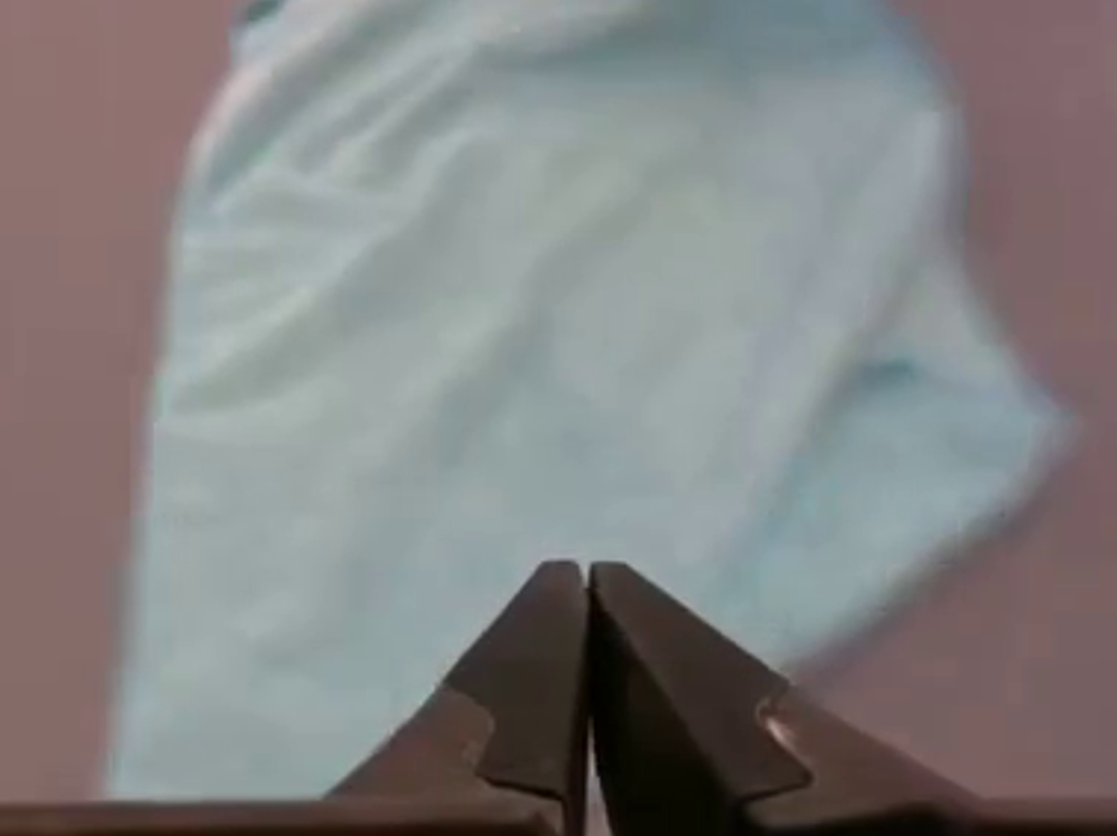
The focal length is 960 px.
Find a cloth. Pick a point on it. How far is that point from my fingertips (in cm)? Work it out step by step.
Where the fingertips would meet: pixel (581, 611), depth: about 11.0 cm
Cloth: pixel (580, 326), depth: about 32.0 cm
Ahead = object depth - fingertip depth = 32.0 - 11.0 = 21.0 cm
Right of the fingertips: about 1.9 cm
Down from the fingertips: about -5.8 cm
Distance = sqrt(ahead^2 + right^2 + down^2) = sqrt(21.0^2 + 1.9^2 + (-5.8)^2) = 21.9 cm
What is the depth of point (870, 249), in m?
0.318
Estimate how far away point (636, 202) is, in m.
0.343
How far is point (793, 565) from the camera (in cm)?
26.6
